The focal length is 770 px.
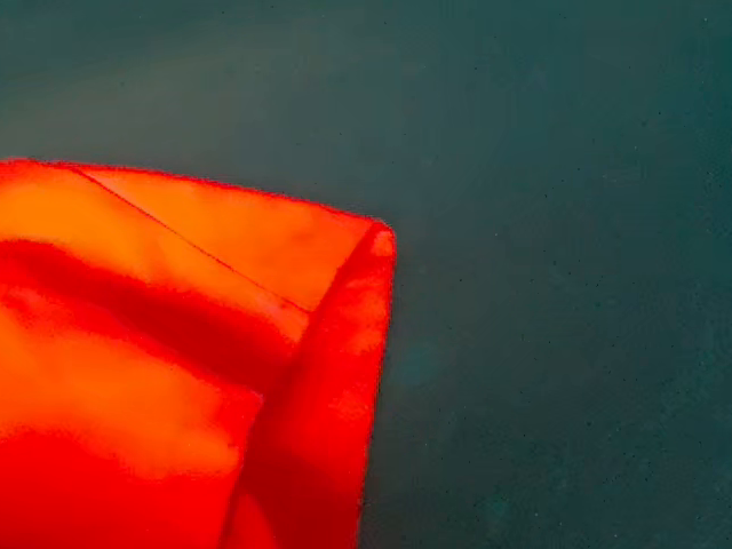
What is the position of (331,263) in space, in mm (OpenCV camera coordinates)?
(-11, -6, 298)

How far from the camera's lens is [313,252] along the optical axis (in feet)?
0.989

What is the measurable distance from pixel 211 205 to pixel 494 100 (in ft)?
0.427

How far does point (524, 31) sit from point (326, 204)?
0.421 ft

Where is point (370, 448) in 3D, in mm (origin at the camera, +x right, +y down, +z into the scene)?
(3, 52, 266)

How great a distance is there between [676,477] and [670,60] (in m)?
0.180

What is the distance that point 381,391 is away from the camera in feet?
0.903

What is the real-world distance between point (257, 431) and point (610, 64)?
0.704 ft

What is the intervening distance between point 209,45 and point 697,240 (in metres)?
0.243

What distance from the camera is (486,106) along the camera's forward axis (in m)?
0.334

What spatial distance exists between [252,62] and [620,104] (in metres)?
0.174

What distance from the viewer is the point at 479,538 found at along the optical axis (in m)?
0.247

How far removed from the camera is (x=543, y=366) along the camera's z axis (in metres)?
0.270

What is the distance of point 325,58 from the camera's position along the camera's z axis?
1.190 feet

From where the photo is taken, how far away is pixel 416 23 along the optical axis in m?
0.369

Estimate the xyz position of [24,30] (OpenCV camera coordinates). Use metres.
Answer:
(-0.174, -0.121, 0.404)

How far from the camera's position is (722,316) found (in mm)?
269

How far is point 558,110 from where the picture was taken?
1.075 ft
